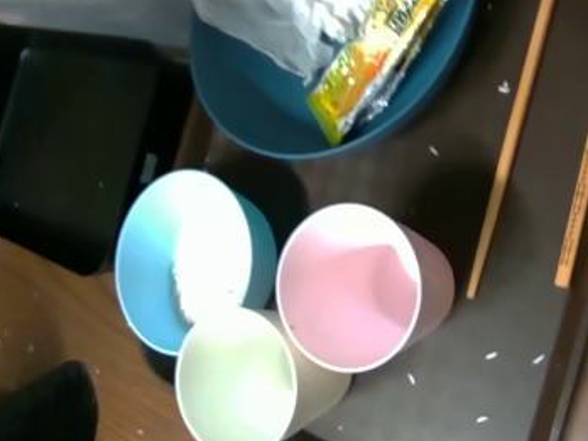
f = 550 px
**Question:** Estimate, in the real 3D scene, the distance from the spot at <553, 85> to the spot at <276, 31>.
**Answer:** 190 mm.

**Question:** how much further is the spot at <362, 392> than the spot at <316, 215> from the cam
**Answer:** 69 mm.

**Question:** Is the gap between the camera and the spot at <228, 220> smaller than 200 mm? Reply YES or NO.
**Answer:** NO.

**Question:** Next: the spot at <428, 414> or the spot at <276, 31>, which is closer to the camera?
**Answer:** The spot at <428, 414>.

